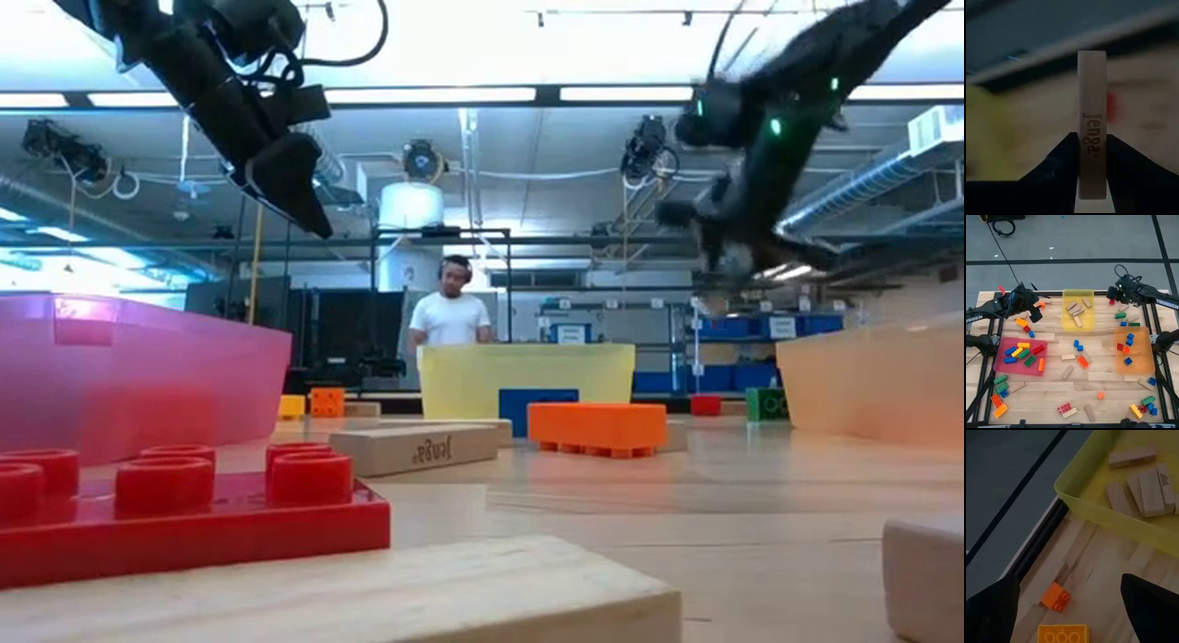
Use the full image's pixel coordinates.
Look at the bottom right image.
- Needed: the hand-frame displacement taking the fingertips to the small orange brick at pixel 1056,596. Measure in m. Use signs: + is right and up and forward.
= (-0.009, -0.100, +0.141)
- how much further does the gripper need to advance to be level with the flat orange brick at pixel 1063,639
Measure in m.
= 0.108
